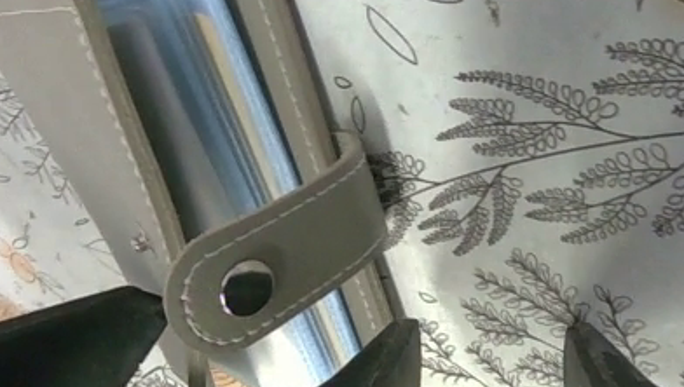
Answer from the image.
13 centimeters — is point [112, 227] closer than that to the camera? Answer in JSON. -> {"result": false}
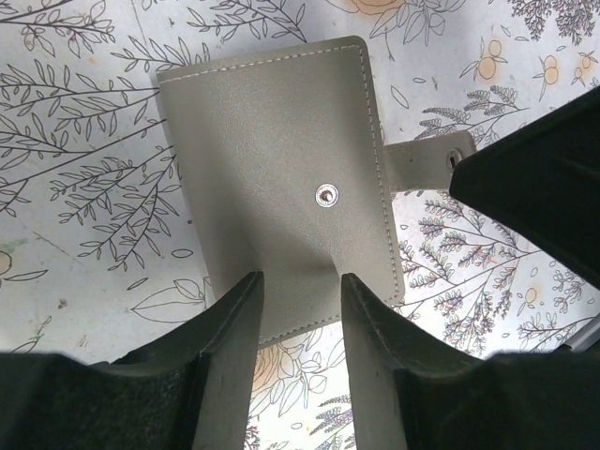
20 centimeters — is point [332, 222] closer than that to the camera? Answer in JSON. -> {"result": true}
